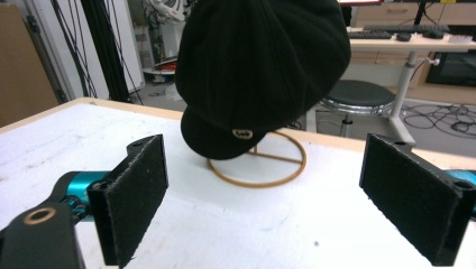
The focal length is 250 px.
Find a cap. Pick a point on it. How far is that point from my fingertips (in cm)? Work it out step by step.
Where the fingertips would meet: at (257, 148), depth ≈ 11.2 cm
Cap: at (264, 67), depth ≈ 23.0 cm
Forward = object depth - fingertip depth = 23.0 - 11.2 = 11.8 cm
Right of the fingertips ≈ 1.6 cm
Down from the fingertips ≈ -6.9 cm
Total distance = √(forward² + right² + down²) = √(11.8² + 1.6² + (-6.9)²) = 13.8 cm
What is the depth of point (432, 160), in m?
0.373
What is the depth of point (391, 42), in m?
1.215
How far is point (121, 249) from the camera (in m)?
0.068
